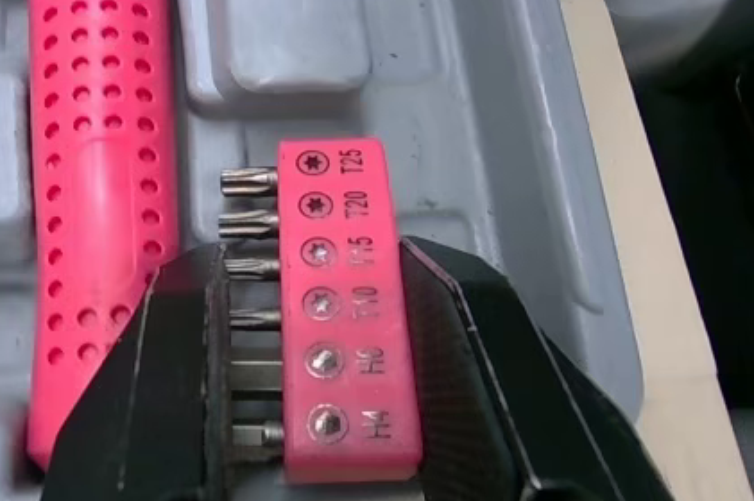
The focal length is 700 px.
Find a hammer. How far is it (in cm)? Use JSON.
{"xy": [99, 138], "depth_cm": 9.9}
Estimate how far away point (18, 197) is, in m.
0.101
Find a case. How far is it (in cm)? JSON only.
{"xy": [566, 172], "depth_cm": 10.4}
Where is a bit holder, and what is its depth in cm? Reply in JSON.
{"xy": [334, 337], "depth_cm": 8.9}
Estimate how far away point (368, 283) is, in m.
0.093
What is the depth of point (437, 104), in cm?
12.3
